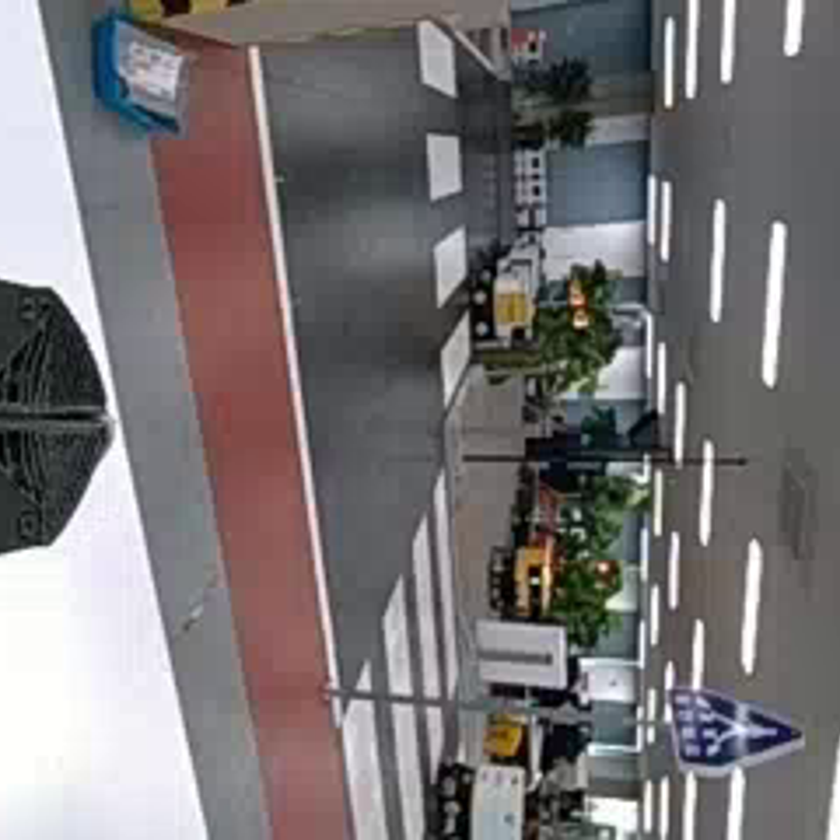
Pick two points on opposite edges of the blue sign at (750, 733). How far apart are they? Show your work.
Physical span ≈ 48.4 cm
Endpoints: (677, 733), (803, 733)
Span in pixels = 803 - 677 = 126 px
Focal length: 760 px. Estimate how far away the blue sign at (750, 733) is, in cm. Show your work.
Distance = focal length * physical span / span in pixels = 760 * 48.4 / 126 = 291.9 cm
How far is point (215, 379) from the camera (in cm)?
250.8
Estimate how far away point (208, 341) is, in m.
2.474
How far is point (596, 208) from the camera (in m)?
14.512
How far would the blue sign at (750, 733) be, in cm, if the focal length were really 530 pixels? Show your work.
Distance = focal length * physical span / span in pixels = 530 * 48.4 / 126 = 203.6 cm
